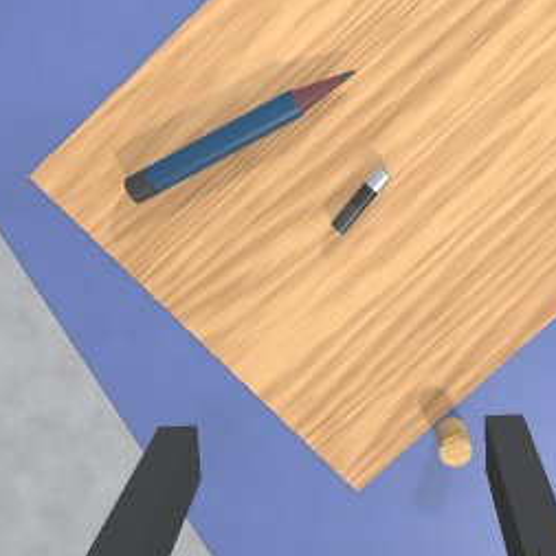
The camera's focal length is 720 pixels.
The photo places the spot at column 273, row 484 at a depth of 0.49 metres.
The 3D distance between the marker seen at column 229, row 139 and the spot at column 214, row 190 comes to 0.04 metres.
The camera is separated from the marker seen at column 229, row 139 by 0.40 metres.
